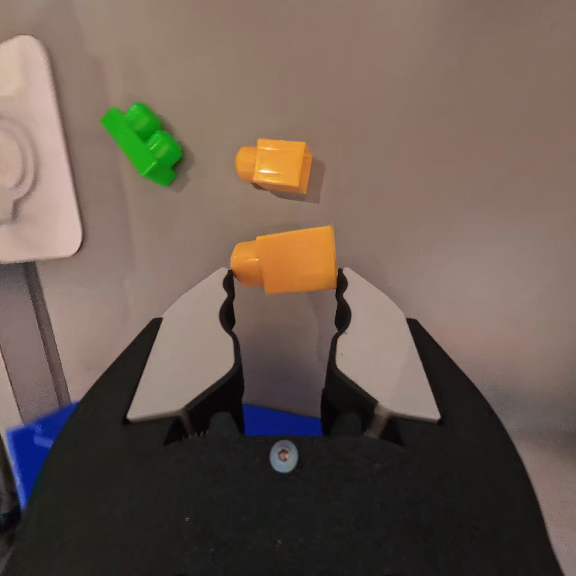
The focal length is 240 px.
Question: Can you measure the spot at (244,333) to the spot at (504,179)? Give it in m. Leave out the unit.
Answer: 0.250

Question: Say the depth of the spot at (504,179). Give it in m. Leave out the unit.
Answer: 0.175

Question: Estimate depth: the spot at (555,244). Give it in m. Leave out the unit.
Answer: 0.174

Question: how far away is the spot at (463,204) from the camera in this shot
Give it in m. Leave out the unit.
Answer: 0.184

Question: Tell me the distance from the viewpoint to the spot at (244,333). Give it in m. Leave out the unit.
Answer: 0.250

